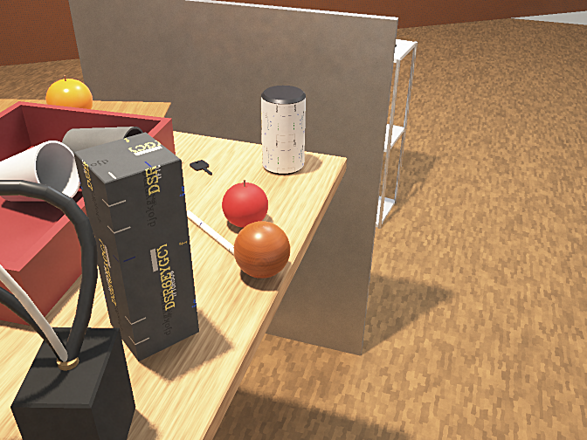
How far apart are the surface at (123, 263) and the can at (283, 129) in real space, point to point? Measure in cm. About 40.5 cm.
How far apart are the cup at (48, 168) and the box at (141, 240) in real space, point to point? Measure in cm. About 38.1 cm.
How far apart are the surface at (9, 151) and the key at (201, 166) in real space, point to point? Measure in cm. About 29.8 cm.
